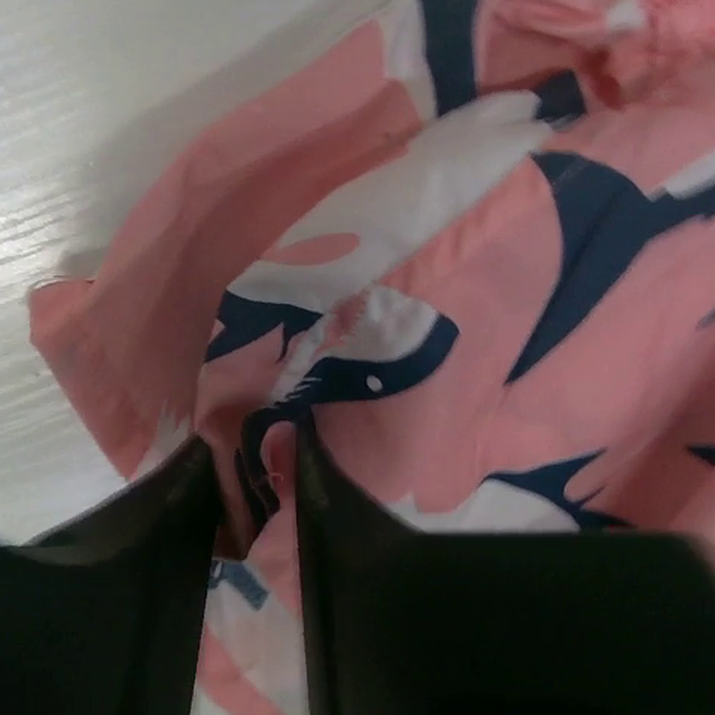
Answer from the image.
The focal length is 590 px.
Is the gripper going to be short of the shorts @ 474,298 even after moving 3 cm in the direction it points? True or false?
false
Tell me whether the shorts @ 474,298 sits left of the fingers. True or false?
false
